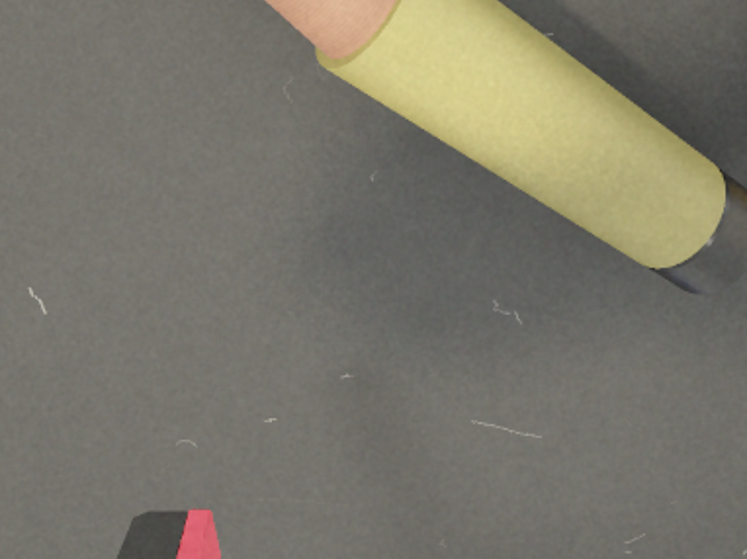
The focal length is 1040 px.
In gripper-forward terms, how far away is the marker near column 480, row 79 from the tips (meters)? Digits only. 0.042
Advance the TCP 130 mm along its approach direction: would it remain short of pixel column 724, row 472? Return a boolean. false
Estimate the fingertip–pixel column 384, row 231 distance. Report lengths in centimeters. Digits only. 6.2
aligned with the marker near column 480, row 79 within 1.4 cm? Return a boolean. false
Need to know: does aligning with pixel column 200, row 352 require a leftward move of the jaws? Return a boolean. true
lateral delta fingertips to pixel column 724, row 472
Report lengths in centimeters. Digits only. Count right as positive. 4.6
